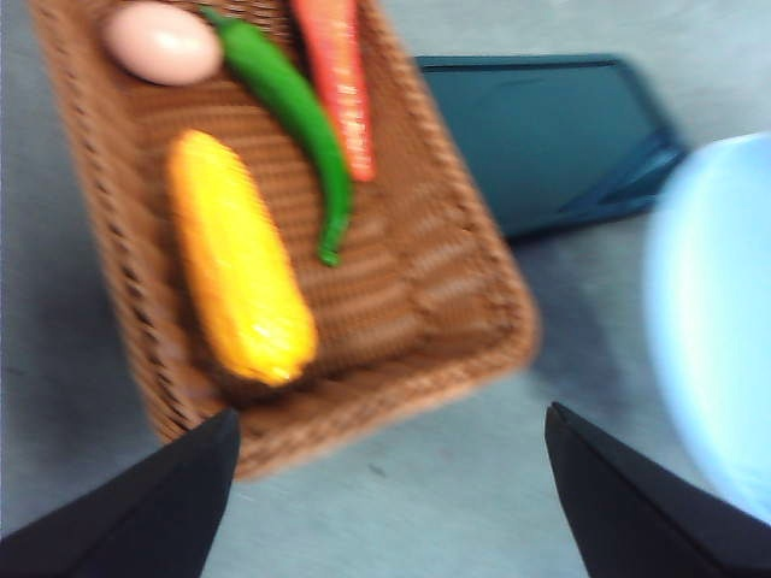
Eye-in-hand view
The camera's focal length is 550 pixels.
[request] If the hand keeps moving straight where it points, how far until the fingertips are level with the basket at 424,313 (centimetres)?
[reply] 20.5 cm
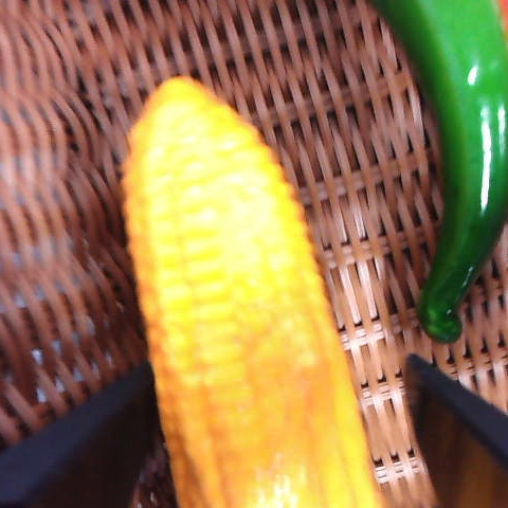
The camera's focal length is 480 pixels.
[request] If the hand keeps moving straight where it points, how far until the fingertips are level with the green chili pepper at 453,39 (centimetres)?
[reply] 2.3 cm
